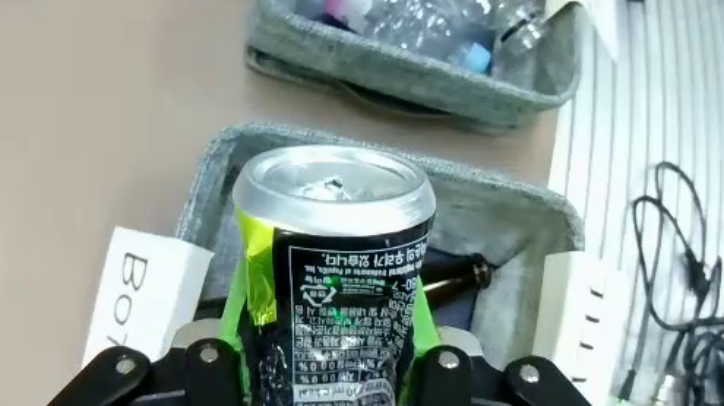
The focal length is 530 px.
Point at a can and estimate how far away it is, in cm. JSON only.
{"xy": [334, 218], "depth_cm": 10.9}
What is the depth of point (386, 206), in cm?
11.0
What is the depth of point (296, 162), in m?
0.13
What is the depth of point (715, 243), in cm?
53.0
